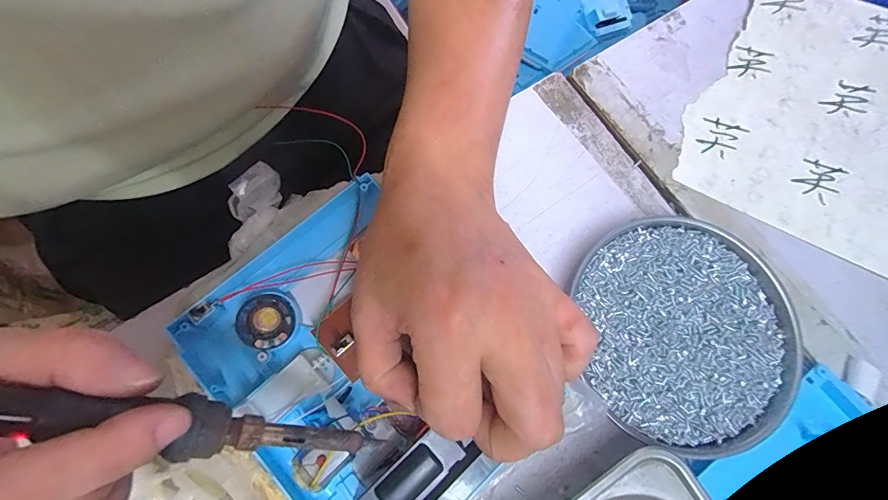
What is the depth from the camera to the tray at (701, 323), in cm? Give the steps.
Edge pixels: (686, 217), (686, 458)
Real size across the line of sight ≈ 14.6 cm
Apparent size = 458 - 217 = 241 px
Focal length ≈ 410 px
Depth = focal length · real size / apparent size = 410 · 14.6 / 241 = 24.8 cm
